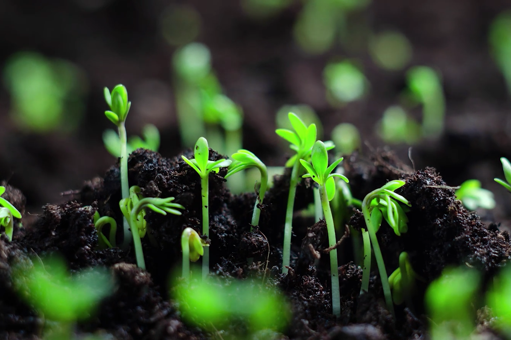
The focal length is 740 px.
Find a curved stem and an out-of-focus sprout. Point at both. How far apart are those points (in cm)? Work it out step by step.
Curved stem: pixel (333, 251), depth ≈ 12.2 cm
Out-of-focus sprout: pixel (60, 318), depth ≈ 10.9 cm
Difference in the image plane ≈ 4.2 cm
Depth difference = 12.2 − 10.9 = 1.3 cm
Total distance = √(difference in the image plane² + depth difference²) = √(4.2² + 1.3²) = 4.4 cm
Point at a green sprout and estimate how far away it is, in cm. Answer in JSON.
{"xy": [327, 196], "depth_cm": 11.9}
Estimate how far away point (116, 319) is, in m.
0.116
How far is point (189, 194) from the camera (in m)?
0.122
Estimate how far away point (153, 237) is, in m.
0.125
